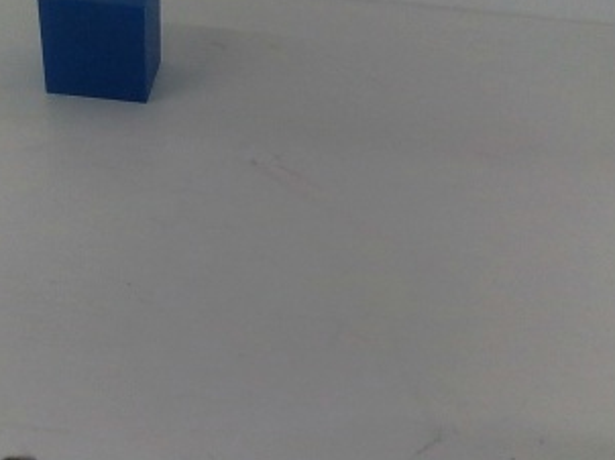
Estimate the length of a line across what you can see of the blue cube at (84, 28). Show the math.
Actual span ≈ 6.0 cm
Edge pixels: (40, 24), (160, 36)
Apparent span = √((160 - 40)² + (36 - 24)²) = 121 px
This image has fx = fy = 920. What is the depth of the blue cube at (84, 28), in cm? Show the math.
Distance from the camera = focal length × actual span / apparent span = 920 × 6.0 / 121 = 45.6 cm
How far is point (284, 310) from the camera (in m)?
0.357
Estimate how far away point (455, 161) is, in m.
0.460
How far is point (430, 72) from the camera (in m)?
0.540
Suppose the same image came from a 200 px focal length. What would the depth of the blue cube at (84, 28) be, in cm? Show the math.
Distance from the camera = focal length × actual span / apparent span = 200 × 6.0 / 121 = 9.9 cm
